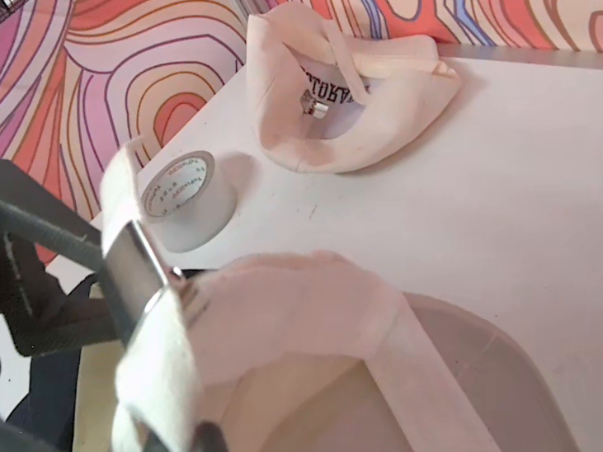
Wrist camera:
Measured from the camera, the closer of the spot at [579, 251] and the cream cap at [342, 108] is the spot at [579, 251].
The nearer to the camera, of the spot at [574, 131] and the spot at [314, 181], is the spot at [574, 131].
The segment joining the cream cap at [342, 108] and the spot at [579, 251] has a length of 26 cm.
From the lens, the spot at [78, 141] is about 73 cm away.
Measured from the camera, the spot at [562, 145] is 46 cm away.
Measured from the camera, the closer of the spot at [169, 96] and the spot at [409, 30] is the spot at [409, 30].
